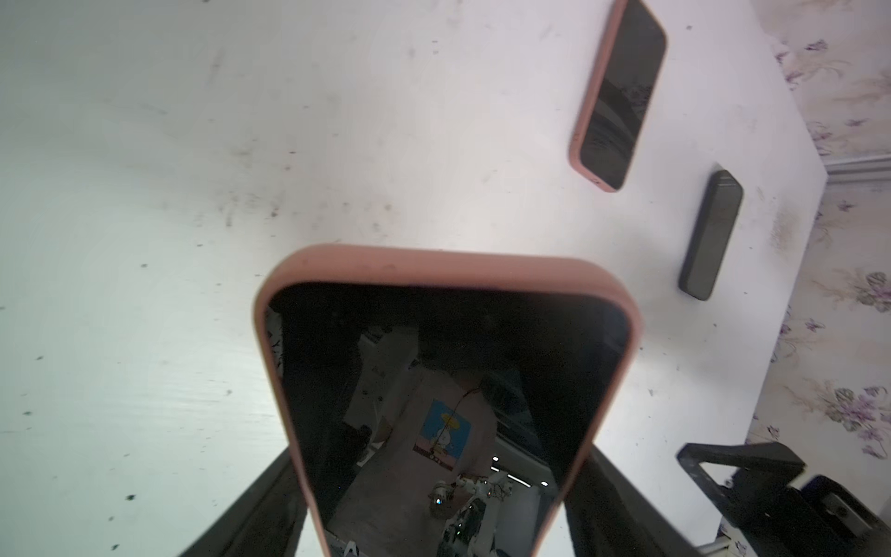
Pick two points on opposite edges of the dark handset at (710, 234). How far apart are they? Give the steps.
True span ≈ 15.5 cm
Edge pixels: (690, 295), (730, 174)
Span in the image = √((730 − 690)² + (295 − 174)²) = 127 px
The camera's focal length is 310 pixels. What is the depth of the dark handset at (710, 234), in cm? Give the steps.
Distance from the camera = focal length × true span / span in the image = 310 × 15.5 / 127 = 37.8 cm
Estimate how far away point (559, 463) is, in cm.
8.2
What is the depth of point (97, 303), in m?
0.149
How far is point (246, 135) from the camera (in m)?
0.167
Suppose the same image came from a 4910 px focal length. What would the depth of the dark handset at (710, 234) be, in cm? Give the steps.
Distance from the camera = focal length × true span / span in the image = 4910 × 15.5 / 127 = 599.3 cm
